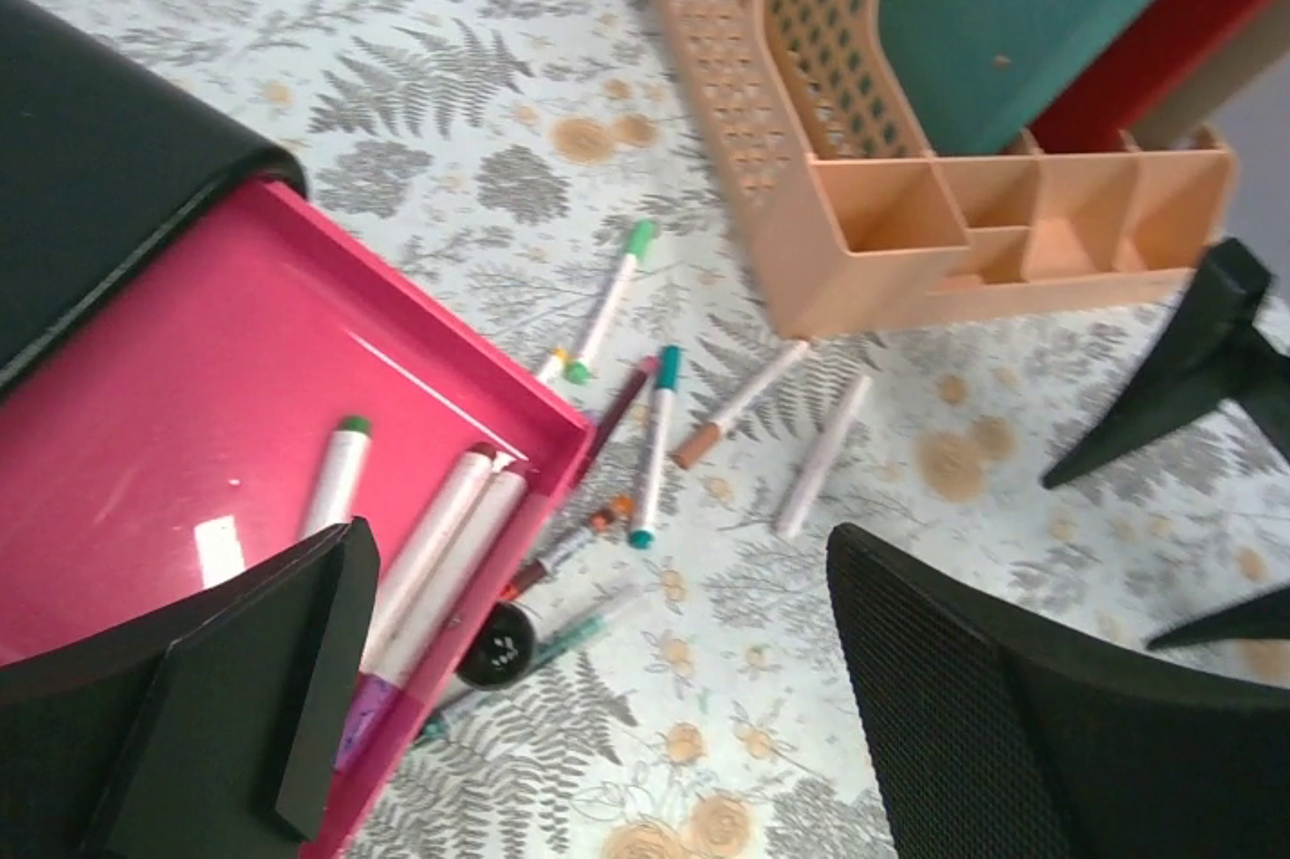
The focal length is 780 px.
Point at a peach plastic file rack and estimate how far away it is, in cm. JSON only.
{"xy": [856, 271], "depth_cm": 42.2}
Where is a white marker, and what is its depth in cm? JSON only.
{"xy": [825, 453], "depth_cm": 45.0}
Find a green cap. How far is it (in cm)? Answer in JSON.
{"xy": [670, 349], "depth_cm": 45.5}
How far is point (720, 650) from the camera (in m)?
0.40
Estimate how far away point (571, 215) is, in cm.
48.8
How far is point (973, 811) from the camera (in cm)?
8.8
